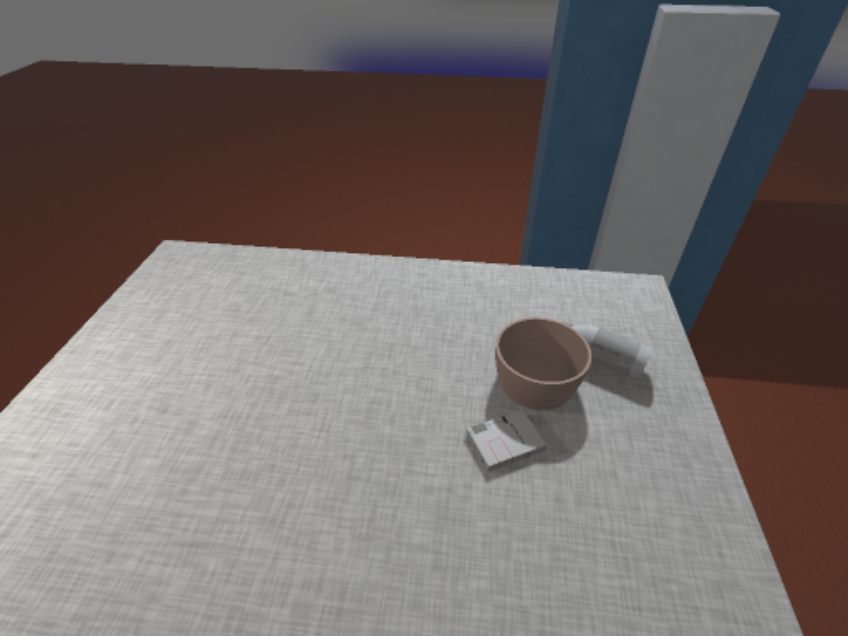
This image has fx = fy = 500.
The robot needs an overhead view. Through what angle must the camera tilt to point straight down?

48°

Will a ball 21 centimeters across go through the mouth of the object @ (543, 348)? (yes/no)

no

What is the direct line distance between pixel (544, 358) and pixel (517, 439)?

16 centimeters

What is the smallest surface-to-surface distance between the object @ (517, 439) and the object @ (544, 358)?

1 centimeter

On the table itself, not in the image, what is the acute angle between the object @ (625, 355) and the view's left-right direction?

33°

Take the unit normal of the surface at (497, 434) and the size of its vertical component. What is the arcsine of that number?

90°

